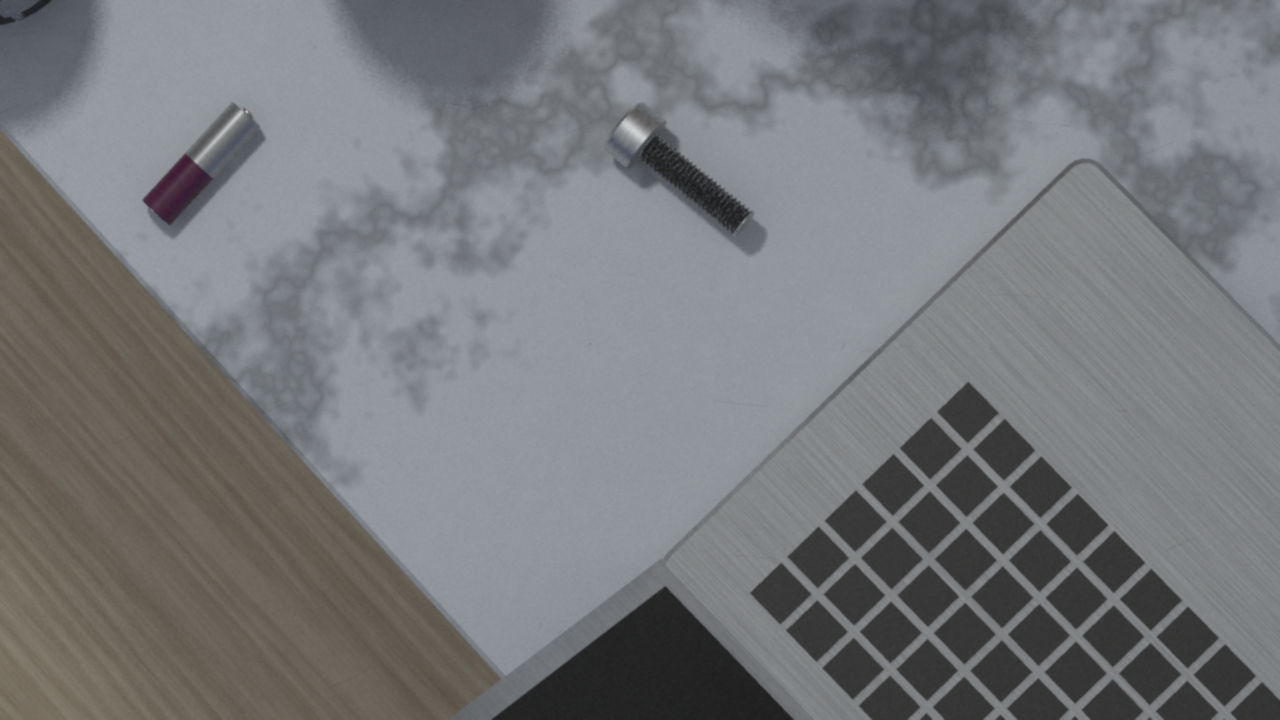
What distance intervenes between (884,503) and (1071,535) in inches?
2.71

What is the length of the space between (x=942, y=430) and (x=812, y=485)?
5.1 centimetres

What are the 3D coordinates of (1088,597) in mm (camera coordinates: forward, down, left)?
(1833, 86, -163)

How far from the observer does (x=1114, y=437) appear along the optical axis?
1.839 meters

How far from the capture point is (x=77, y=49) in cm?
189.2

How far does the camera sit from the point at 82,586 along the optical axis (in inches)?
102.45

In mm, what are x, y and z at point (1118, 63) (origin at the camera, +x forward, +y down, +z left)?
(1862, -109, -176)

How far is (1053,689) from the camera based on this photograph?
1.832 metres

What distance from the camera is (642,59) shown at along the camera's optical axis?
187.6 cm

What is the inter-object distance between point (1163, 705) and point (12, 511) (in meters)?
0.935

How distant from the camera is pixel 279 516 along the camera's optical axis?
259.8cm

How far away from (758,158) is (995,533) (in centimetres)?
16.5

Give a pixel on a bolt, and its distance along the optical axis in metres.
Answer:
(672,166), 1.855 metres

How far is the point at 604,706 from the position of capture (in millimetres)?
1770

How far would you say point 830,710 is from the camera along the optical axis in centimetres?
183.8
